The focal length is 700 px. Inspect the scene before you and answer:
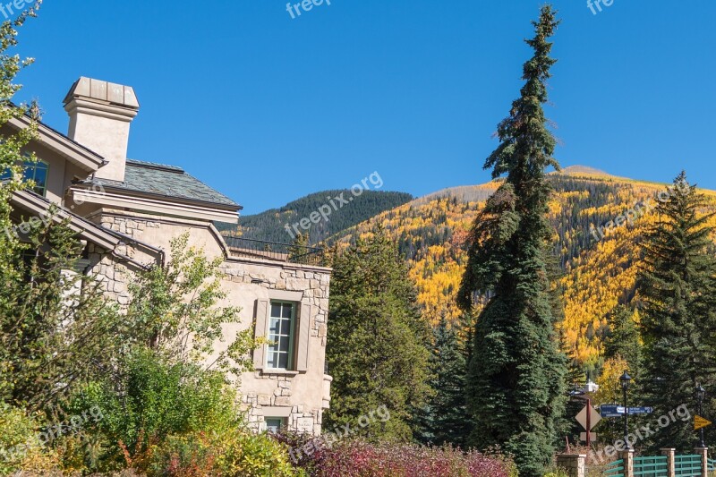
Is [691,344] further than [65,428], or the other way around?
[691,344]

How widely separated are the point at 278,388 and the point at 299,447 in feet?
14.2

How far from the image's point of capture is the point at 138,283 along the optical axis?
1459 cm

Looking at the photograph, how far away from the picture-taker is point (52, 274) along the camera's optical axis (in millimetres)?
11516

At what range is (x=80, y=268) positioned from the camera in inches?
537

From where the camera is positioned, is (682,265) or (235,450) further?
(682,265)

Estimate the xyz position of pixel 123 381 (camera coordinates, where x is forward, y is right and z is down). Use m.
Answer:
(12.27, -4.15, 2.53)

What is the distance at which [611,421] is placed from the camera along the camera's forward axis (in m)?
47.0

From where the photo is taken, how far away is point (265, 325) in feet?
58.6

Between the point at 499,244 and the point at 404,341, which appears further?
the point at 404,341

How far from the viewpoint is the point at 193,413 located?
38.9 feet

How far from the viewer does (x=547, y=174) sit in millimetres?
24453

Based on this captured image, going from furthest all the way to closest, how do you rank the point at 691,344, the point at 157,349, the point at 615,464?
the point at 691,344, the point at 615,464, the point at 157,349

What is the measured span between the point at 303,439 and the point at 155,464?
12.3 feet

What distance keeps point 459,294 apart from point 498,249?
7.40 feet

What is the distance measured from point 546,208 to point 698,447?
48.8ft

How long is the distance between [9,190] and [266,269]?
8.36m

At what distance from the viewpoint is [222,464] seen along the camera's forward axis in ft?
36.9

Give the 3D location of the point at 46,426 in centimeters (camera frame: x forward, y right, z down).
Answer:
(1084, -486, 293)

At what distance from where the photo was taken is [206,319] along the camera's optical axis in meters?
15.0

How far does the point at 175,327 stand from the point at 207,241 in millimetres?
3121

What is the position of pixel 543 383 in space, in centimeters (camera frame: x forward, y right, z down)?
(2223, 594, 464)

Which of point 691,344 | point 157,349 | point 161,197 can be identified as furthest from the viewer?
point 691,344
